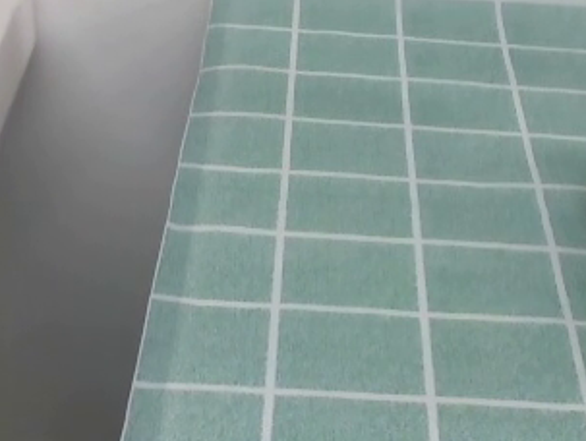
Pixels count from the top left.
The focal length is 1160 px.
| estimated depth of pixel (345, 409) | 356mm |
| estimated depth of pixel (217, 178) | 461mm |
| estimated depth of pixel (289, 184) | 461mm |
| estimated depth of pixel (405, 378) | 369mm |
| estimated depth of pixel (579, 136) | 508mm |
